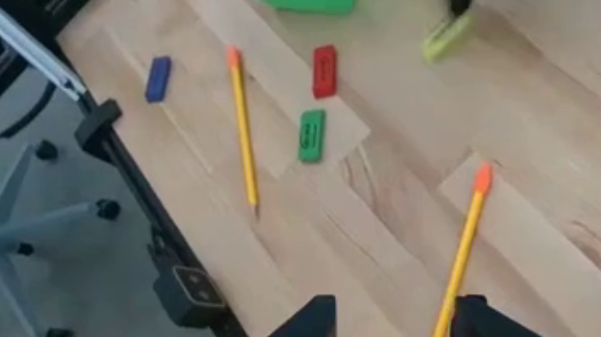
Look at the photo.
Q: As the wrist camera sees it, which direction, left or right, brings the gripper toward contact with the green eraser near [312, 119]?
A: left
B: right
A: A: left
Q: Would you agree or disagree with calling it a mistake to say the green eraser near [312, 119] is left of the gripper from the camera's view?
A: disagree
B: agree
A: A: disagree
